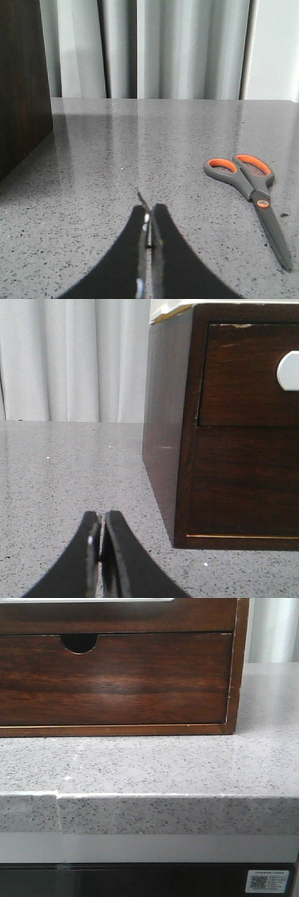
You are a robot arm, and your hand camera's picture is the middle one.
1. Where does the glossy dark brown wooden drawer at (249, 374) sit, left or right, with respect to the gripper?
right
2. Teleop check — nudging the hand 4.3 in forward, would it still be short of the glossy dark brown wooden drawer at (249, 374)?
yes
